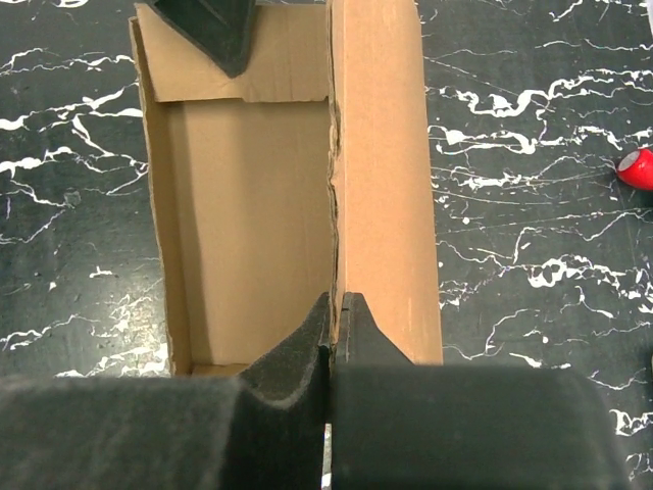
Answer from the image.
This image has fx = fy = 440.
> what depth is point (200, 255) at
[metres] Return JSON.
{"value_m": 0.351}
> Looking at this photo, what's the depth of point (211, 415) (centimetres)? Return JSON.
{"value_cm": 3.2}
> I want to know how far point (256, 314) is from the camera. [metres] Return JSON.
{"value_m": 0.354}
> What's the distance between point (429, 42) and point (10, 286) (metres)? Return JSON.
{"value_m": 0.410}
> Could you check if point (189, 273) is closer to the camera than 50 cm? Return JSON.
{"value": true}
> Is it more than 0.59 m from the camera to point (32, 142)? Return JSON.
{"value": false}
